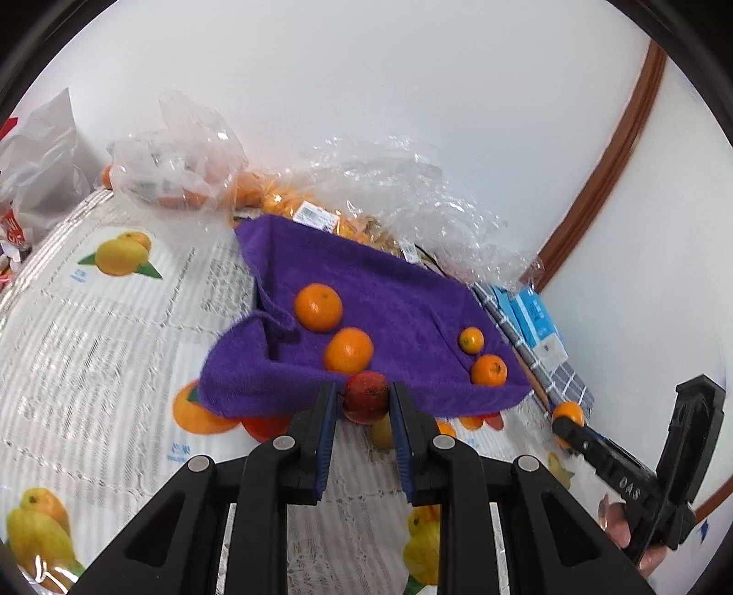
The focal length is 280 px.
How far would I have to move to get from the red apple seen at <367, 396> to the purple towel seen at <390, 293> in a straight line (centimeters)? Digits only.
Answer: 25.4
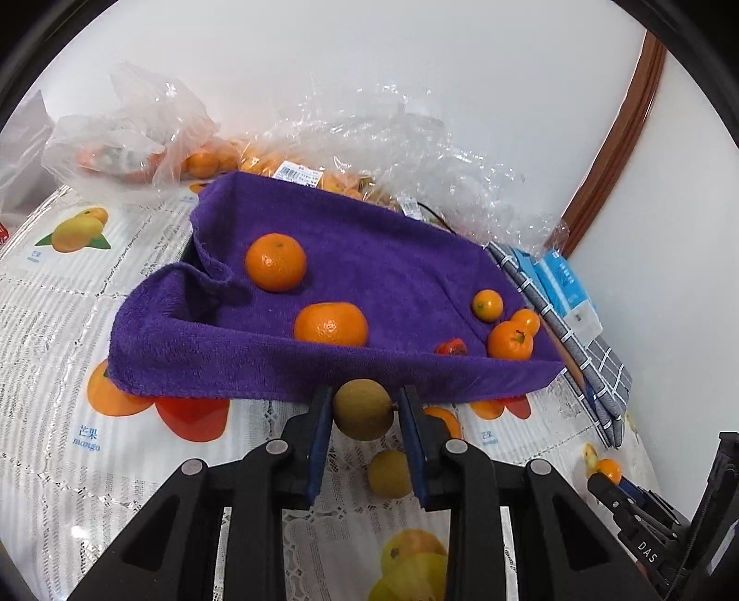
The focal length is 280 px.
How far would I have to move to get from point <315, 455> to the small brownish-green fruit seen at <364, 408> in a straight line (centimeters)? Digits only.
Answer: 3.6
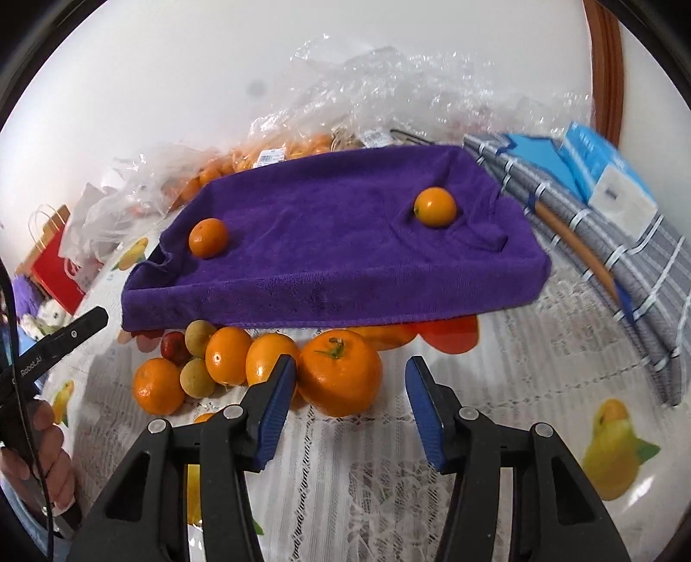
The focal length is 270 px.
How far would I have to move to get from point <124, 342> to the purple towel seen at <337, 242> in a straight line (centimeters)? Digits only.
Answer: 23.2
